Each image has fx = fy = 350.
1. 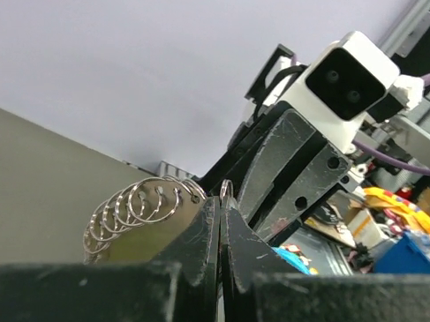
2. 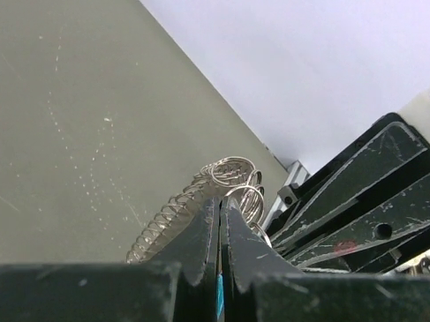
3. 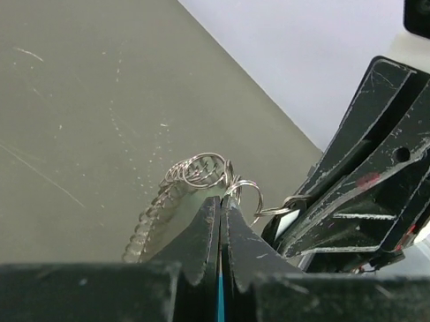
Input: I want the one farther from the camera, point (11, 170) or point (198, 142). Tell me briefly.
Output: Point (198, 142) is the farther one.
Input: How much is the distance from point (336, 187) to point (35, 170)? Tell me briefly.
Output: Looks like 361mm.
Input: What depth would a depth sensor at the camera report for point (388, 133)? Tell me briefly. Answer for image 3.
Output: The depth is 188mm.
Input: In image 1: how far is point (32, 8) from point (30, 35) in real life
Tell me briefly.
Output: Best guess: 54mm.
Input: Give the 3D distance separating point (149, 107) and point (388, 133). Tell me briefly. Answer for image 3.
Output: roughly 442mm
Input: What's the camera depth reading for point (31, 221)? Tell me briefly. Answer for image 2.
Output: I'd say 386mm.
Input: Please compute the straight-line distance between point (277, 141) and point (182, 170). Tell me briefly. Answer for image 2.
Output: Close to 351mm.
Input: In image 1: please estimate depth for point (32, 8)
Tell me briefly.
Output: Estimated at 674mm.
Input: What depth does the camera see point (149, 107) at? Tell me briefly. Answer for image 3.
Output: Looks like 573mm.
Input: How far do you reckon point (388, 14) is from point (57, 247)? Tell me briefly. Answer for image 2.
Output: That's roughly 682mm.
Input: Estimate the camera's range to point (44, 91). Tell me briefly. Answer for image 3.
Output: I'd estimate 480mm.
